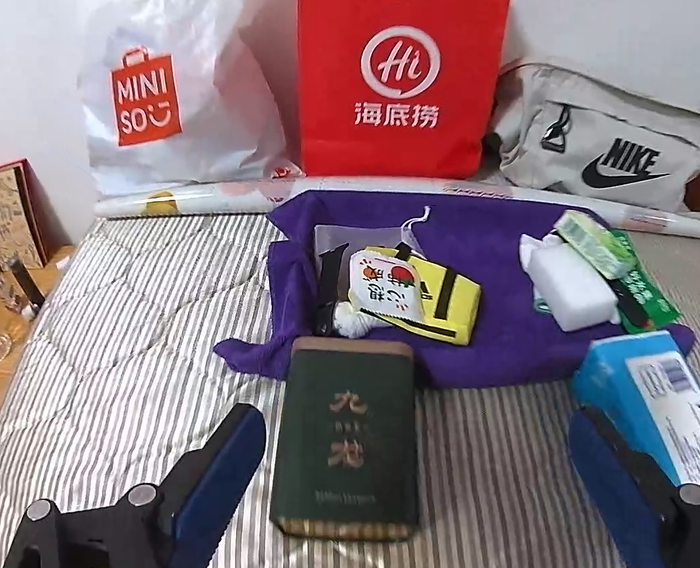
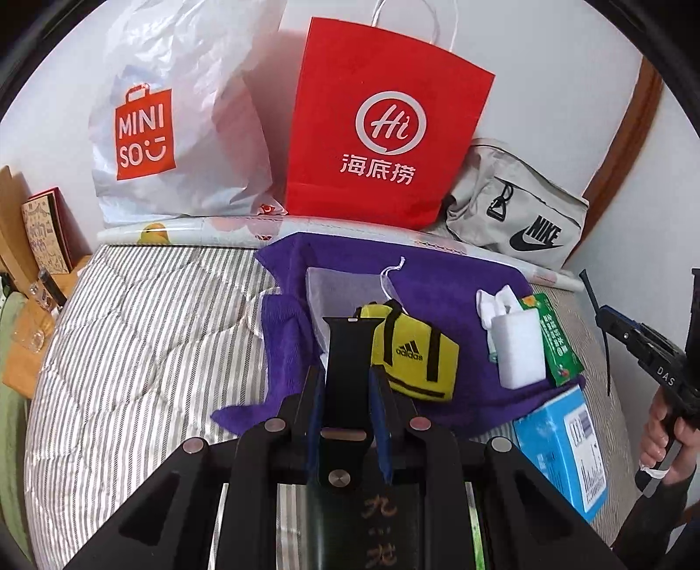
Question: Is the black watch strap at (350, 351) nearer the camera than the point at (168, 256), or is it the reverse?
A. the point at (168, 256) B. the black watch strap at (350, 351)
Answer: B. the black watch strap at (350, 351)

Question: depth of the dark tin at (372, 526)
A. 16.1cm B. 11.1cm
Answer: B. 11.1cm

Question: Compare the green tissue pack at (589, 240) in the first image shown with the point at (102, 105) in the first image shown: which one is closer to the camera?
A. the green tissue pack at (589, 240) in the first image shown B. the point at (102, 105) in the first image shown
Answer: A. the green tissue pack at (589, 240) in the first image shown

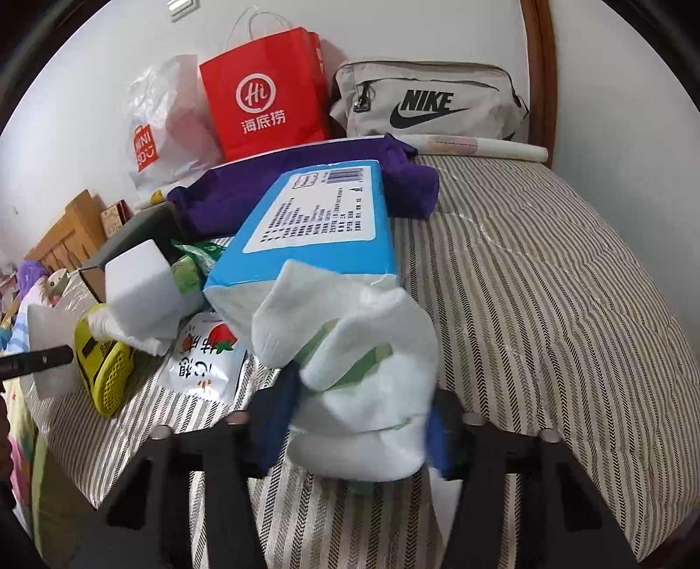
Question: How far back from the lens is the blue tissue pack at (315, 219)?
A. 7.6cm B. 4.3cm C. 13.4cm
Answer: C. 13.4cm

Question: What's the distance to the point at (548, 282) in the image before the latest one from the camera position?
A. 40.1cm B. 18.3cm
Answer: A. 40.1cm

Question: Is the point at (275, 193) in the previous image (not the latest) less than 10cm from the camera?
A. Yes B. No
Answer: B. No

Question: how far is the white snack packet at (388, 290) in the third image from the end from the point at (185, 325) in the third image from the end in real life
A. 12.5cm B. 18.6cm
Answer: B. 18.6cm

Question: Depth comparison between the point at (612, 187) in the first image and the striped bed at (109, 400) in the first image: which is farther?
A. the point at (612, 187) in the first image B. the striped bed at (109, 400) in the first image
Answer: A. the point at (612, 187) in the first image

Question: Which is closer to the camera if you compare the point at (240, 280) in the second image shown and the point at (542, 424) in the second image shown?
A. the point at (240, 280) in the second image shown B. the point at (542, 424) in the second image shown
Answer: B. the point at (542, 424) in the second image shown

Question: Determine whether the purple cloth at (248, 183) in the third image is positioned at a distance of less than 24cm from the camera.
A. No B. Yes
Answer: A. No

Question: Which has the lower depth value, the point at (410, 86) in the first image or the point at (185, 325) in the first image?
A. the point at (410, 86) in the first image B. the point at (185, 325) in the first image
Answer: B. the point at (185, 325) in the first image

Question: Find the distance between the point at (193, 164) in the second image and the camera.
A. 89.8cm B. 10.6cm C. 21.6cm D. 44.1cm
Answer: C. 21.6cm

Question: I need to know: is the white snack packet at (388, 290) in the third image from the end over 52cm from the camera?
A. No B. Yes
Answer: A. No

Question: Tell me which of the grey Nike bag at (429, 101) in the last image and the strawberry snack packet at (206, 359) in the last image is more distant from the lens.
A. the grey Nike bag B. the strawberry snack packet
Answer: A. the grey Nike bag

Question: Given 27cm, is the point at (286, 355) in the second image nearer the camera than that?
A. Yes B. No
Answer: A. Yes

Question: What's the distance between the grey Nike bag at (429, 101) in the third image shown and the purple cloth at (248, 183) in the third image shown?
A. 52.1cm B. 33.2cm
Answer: B. 33.2cm

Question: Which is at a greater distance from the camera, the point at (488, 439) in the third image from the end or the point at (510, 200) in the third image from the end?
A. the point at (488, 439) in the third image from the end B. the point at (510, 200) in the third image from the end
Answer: B. the point at (510, 200) in the third image from the end

